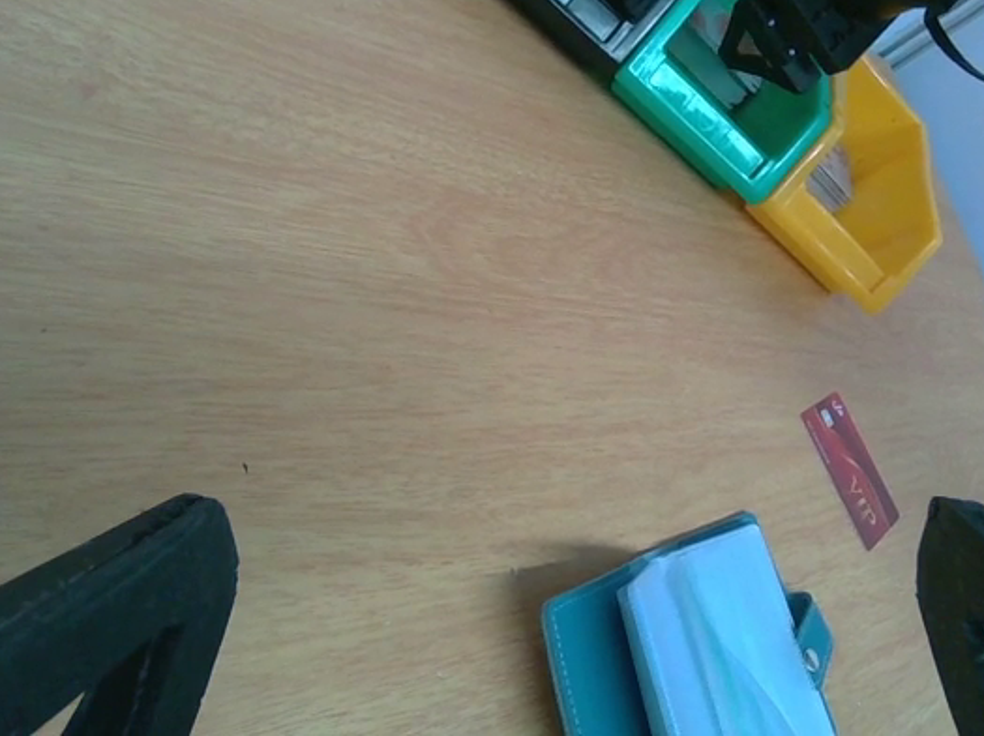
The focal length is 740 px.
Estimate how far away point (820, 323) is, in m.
0.494
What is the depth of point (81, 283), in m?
0.218
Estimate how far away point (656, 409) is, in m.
0.356
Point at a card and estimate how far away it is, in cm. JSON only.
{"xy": [829, 422], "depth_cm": 44.9}
